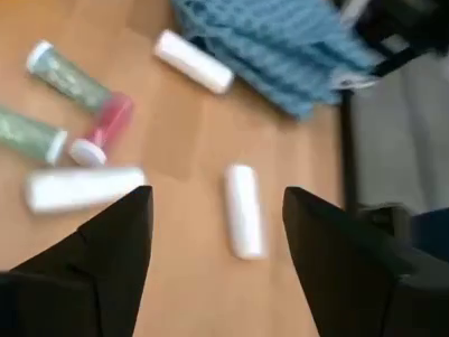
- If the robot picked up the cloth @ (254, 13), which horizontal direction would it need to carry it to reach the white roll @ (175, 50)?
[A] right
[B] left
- [B] left
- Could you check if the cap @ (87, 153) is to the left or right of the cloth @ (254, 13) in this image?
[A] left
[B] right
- [A] left
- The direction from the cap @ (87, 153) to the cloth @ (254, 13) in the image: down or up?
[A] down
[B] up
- [B] up
